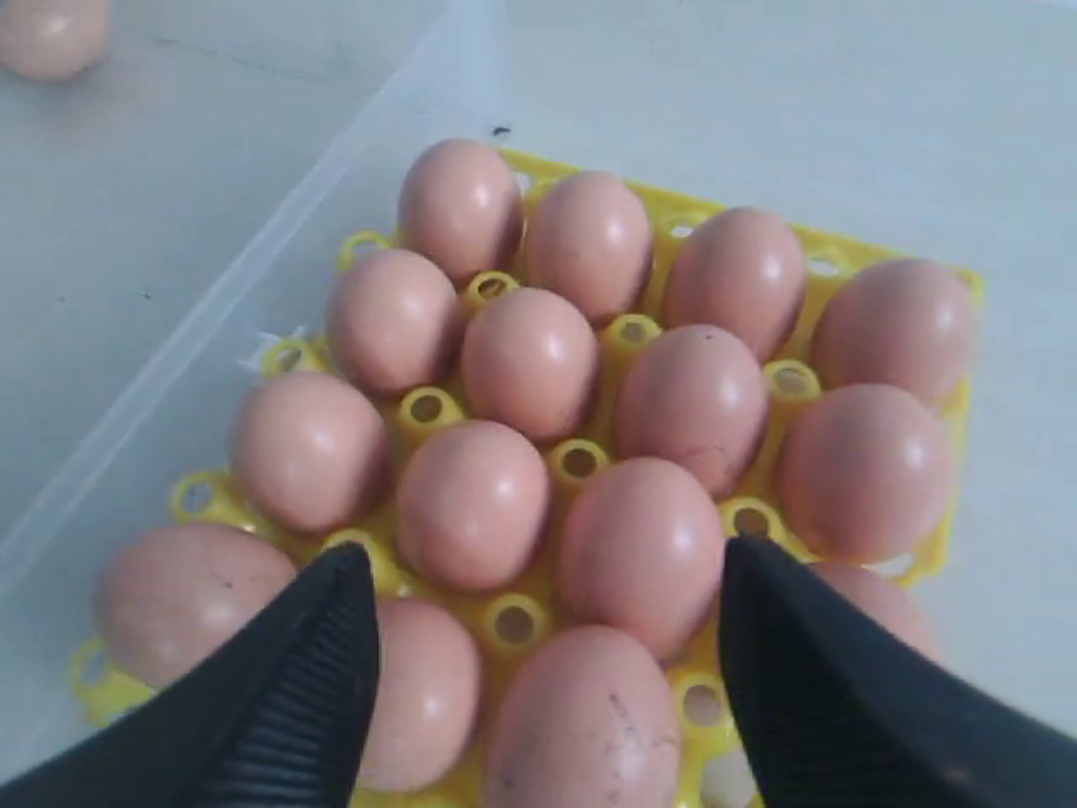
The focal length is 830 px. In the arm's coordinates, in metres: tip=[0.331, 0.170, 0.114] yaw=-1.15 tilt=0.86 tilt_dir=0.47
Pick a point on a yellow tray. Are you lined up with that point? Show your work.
Yellow tray: pixel (514, 618)
Spot straight below the gripper: (552, 678)
Offset right in the image ≈ -0.009 m
Offset up in the image ≈ 0.018 m
Image right, in the arm's axes = (cos(yaw), sin(yaw)) = (cos(-1.15), sin(-1.15)) = (0.408, -0.913)
Image up, in the arm's axes = (-sin(yaw), cos(yaw)) = (0.913, 0.408)
Move = offset right * image right + offset up * image up = -0.009 * (0.408, -0.913) + 0.018 * (0.913, 0.408) = (0.013, 0.016) m
New position = tip + move = (0.331, 0.170) + (0.013, 0.016) = (0.344, 0.186) m
Length of the move = sqrt(0.013^2 + 0.016^2) = 0.021 m
Lined up (within 0.02 m)? 0.021 >= 0.02, so no
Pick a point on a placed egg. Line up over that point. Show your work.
Placed egg: pixel (177, 593)
Spot straight below the gripper: (552, 678)
Offset right in the image ≈ -0.086 m
Offset up in the image ≈ 0.020 m
Image right, in the arm's axes = (cos(yaw), sin(yaw)) = (cos(-1.15), sin(-1.15)) = (0.408, -0.913)
Image up, in the arm's axes = (-sin(yaw), cos(yaw)) = (0.913, 0.408)
Move = offset right * image right + offset up * image up = -0.086 * (0.408, -0.913) + 0.020 * (0.913, 0.408) = (-0.017, 0.087) m
New position = tip + move = (0.331, 0.170) + (-0.017, 0.087) = (0.314, 0.257) m
Length of the move = sqrt((-0.017)^2 + 0.087^2) = 0.089 m
Lined up to begin with (within 0.02 m)? 0.089 >= 0.02, so no
